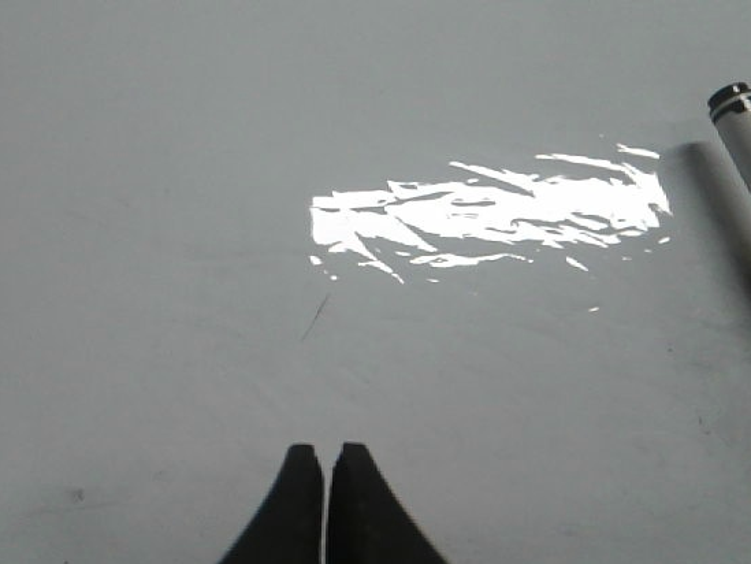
What lateral correction lines the TCP up with the board seen at (x=162, y=274)? Measure in millimetres. No need to be exact. Reply in plain English.
Should be 50 mm left.
What's the approach-axis offset to the board seen at (x=162, y=274) from the fingertips? Measure in millimetres. No need to be exact. Reply in plain English.
About 105 mm along the axis.
